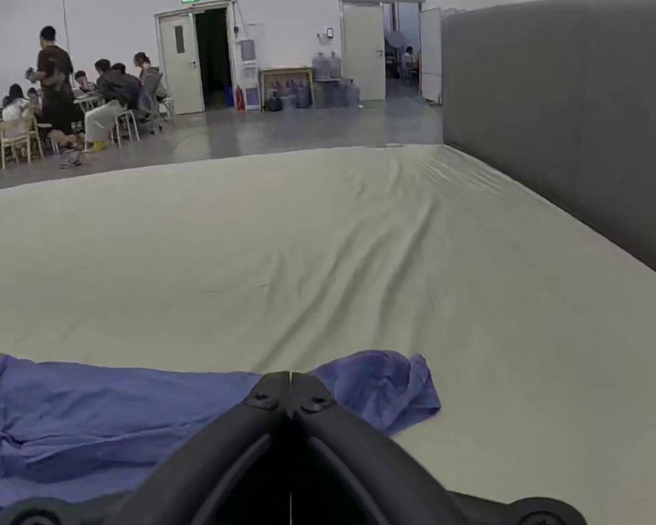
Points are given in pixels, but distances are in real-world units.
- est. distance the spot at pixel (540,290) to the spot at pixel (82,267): 817 millimeters
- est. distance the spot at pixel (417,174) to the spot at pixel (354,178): 185 millimeters
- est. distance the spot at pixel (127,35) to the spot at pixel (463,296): 7564 millimeters
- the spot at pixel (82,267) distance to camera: 612 millimeters
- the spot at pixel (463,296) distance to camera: 526 millimeters
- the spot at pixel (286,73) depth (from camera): 5962 millimeters
